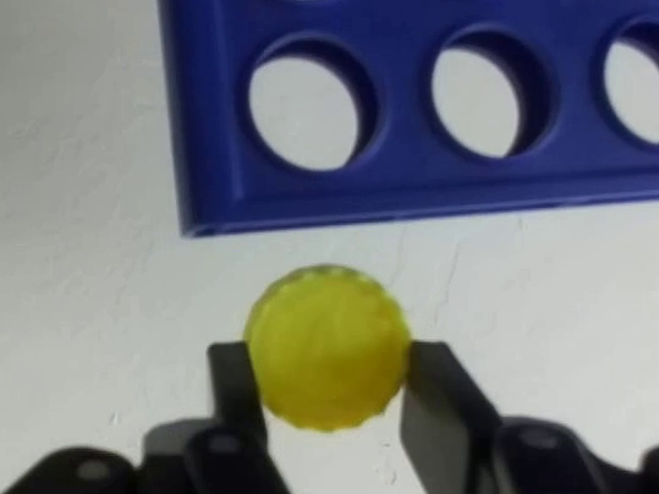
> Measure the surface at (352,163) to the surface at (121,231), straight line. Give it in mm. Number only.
210
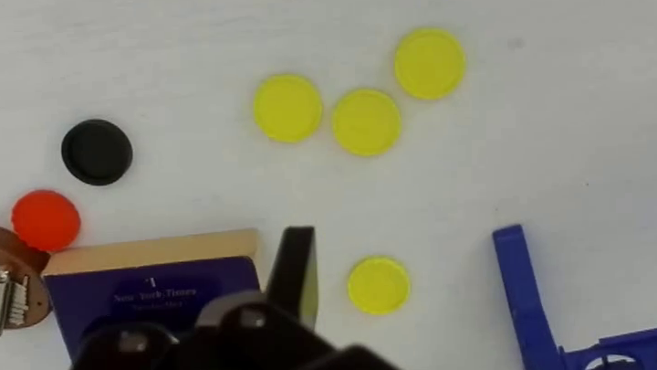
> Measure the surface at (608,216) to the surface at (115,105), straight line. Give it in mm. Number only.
244
